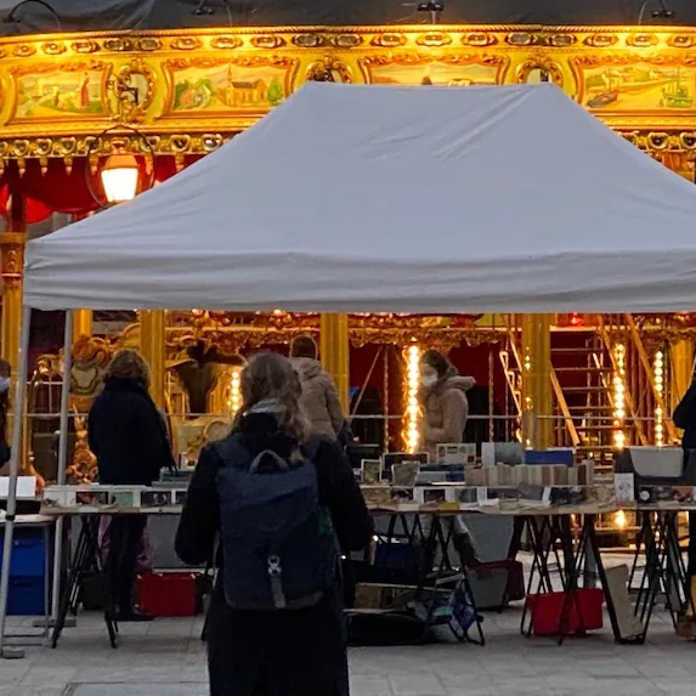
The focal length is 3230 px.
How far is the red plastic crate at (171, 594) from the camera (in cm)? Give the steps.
Opposite edges: (136, 593), (198, 593)
True size ≈ 34.0 cm
Apparent size = 198 − 136 = 62 px
Depth = focal length × true size / apparent size = 3230 × 34.0 / 62 = 1771.3 cm
